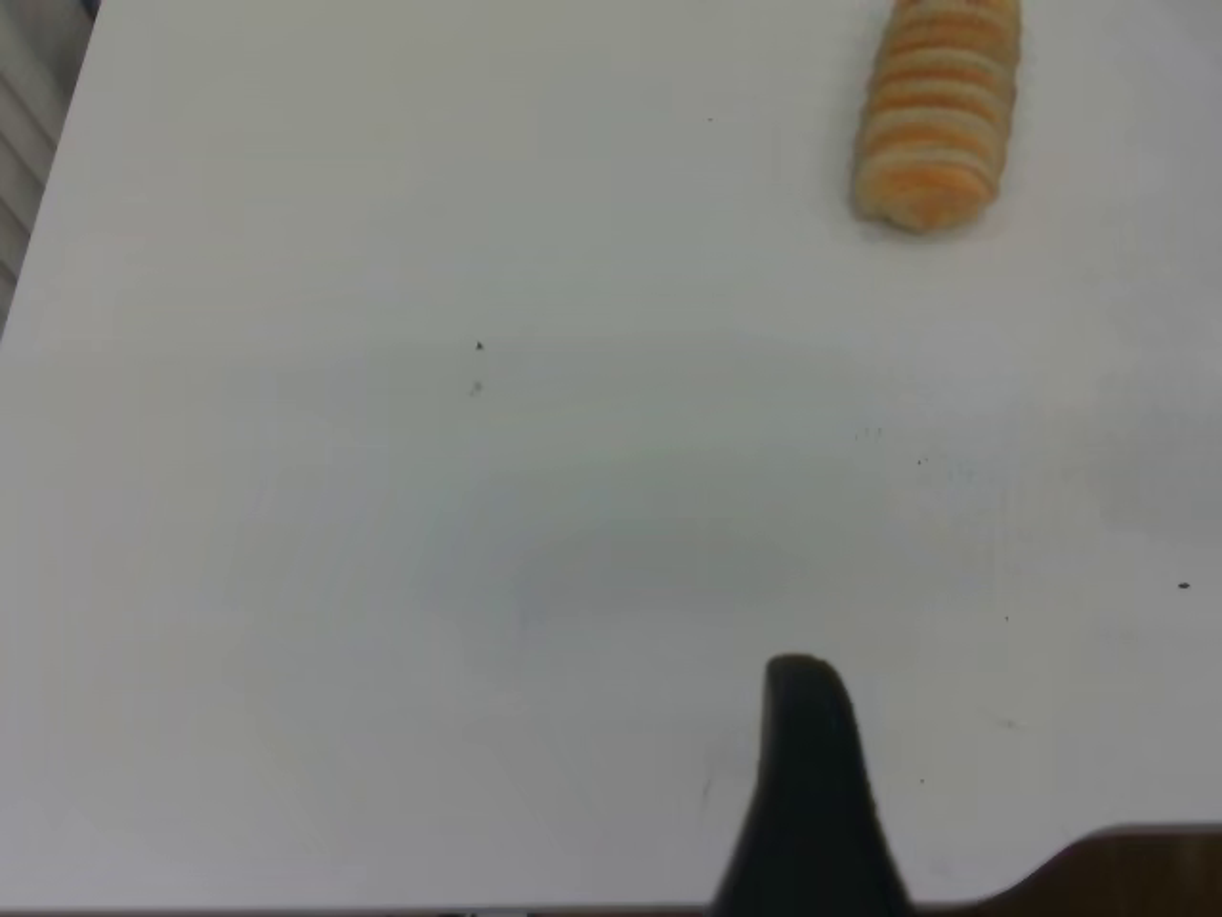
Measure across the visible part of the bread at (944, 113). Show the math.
True size: about 6.4 cm
Edges: (865, 100), (1010, 124)
Apparent size = sqrt((1010 - 865)^2 + (124 - 100)^2) = 147 px
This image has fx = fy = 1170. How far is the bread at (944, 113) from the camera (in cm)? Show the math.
Distance = focal length * true size / apparent size = 1170 * 6.4 / 147 = 50.9 cm
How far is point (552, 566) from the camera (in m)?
0.458
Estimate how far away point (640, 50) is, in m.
0.581
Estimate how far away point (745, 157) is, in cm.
54.9
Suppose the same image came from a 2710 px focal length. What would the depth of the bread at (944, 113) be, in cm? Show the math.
Distance = focal length * true size / apparent size = 2710 * 6.4 / 147 = 118.0 cm
